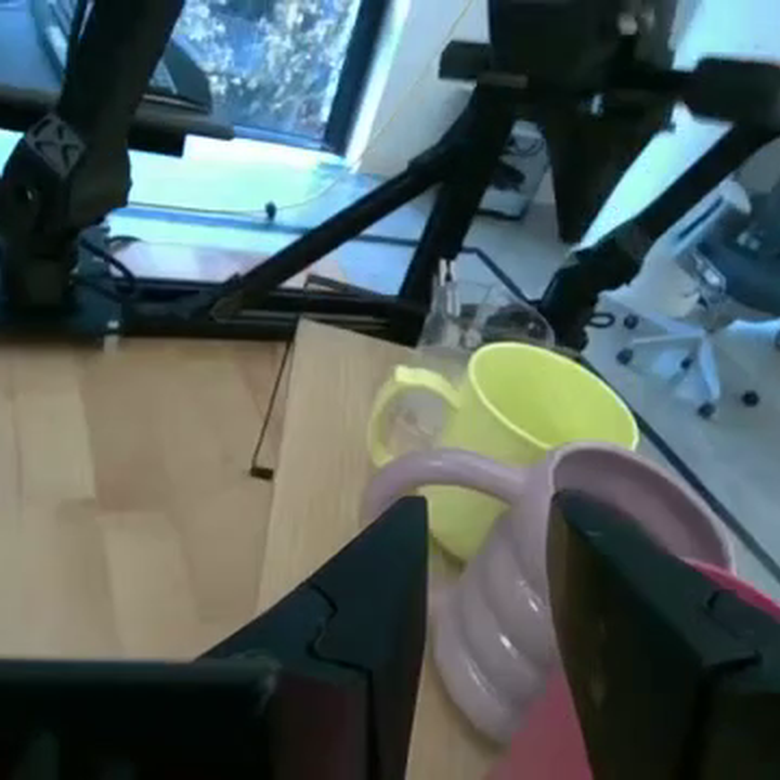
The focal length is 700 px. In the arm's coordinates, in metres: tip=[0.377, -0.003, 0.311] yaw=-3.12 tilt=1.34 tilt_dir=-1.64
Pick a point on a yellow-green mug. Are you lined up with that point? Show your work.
Yellow-green mug: pixel (529, 404)
Spot straight below the gripper: below the image
Offset right in the image ≈ 0.091 m
Offset up in the image ≈ 0.222 m
Image right, in the arm's axes = (cos(yaw), sin(yaw)) = (cos(-3.12), sin(-3.12)) = (-1.000, -0.022)
Image up, in the arm's axes = (-sin(yaw), cos(yaw)) = (0.022, -1.000)
Move = offset right · image right + offset up · image up = 0.091 · (-1.000, -0.022) + 0.222 · (0.022, -1.000) = (-0.086, -0.224) m
New position = tip + move = (0.377, -0.003) + (-0.086, -0.224) = (0.291, -0.227) m
Length of the move = √((-0.086)² + (-0.224)²) = 0.240 m
Lined up (within 0.02 m)? 0.240 ≥ 0.02, so no
